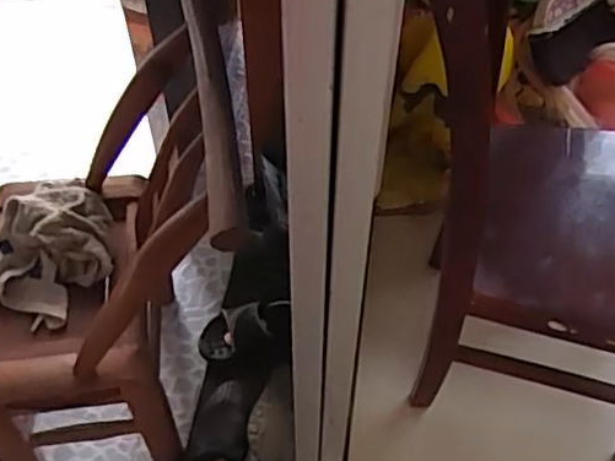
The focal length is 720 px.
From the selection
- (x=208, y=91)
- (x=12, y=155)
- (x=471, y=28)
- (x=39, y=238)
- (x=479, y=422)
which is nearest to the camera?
(x=471, y=28)

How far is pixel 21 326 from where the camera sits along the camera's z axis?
1157 millimetres

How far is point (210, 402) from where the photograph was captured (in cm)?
144.8

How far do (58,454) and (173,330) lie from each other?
0.331 meters

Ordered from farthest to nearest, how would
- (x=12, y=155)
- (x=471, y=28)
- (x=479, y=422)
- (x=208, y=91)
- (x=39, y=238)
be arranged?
(x=12, y=155)
(x=479, y=422)
(x=39, y=238)
(x=208, y=91)
(x=471, y=28)

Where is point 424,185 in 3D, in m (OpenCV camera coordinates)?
(0.295, -0.116, 1.816)

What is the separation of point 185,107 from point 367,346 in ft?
2.925

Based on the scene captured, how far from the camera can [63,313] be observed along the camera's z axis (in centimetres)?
117.0

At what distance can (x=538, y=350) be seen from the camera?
122.5 centimetres

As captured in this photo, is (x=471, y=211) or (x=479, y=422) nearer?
(x=471, y=211)

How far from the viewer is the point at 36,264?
119.4cm

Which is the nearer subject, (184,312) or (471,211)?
(471,211)

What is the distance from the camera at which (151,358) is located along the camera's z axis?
1.123 metres

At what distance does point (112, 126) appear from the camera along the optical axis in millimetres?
1270

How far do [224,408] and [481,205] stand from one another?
0.623m

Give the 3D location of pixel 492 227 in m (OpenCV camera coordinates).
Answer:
(0.306, -0.007, 1.190)

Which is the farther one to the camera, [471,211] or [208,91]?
[471,211]

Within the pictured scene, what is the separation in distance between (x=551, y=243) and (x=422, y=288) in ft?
1.855

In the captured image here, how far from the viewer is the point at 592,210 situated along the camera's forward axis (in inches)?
47.36

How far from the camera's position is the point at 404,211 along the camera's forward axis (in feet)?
5.927

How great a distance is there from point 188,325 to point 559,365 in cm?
77.5

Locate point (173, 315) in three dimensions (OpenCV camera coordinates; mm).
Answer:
(-296, 186, 1600)

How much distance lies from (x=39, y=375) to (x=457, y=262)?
678 mm
